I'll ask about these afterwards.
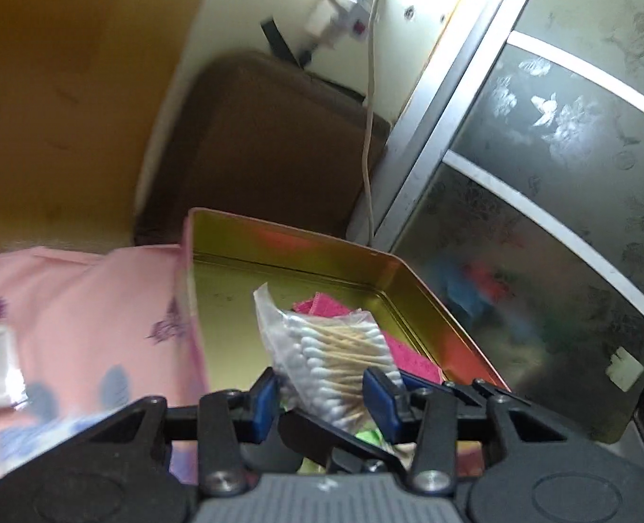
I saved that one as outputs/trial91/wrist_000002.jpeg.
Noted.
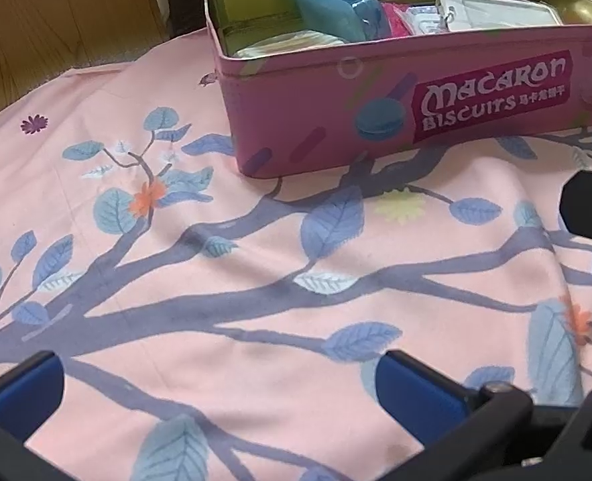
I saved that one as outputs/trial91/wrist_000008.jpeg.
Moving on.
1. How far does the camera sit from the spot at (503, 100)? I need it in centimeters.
27
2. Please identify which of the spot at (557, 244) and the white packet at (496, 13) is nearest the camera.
spot at (557, 244)
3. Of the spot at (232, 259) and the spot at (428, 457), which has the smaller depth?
spot at (428, 457)
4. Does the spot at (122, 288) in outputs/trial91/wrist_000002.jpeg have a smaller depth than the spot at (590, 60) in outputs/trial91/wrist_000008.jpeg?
no
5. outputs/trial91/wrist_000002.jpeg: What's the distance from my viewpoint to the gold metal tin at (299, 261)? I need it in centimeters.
46
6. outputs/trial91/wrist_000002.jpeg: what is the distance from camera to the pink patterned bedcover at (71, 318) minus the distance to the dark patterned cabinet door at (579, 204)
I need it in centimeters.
-20
